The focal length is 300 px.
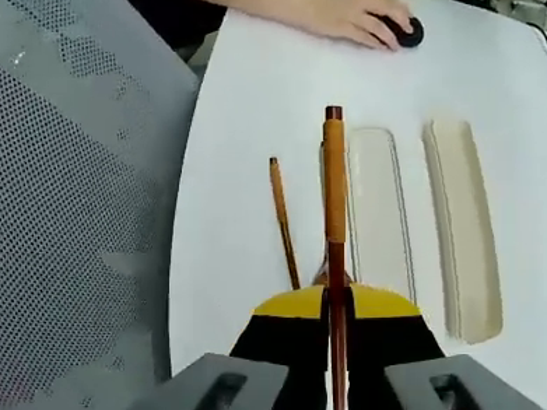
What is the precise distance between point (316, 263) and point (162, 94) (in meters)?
0.230

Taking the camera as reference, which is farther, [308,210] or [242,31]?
[242,31]

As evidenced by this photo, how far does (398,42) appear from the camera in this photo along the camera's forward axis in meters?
0.305

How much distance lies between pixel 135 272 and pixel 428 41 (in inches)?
18.04

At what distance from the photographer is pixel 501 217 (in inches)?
10.05

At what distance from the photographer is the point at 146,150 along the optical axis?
0.276m

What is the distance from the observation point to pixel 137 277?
0.271 meters

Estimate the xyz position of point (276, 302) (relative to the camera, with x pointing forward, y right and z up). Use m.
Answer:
(0.100, 0.000, -0.034)

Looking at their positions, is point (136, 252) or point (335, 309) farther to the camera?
point (136, 252)

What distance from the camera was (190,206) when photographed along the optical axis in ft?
0.915

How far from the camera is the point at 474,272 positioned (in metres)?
0.232

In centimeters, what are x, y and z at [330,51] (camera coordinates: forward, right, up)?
(31.9, 6.5, 18.6)

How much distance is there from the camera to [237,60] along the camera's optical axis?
321mm

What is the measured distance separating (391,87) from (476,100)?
0.122 m

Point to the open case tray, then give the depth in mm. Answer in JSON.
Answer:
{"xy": [375, 213], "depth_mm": 267}

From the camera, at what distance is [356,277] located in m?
0.254

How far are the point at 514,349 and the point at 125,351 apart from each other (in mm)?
400

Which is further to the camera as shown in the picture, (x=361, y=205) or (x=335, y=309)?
(x=361, y=205)
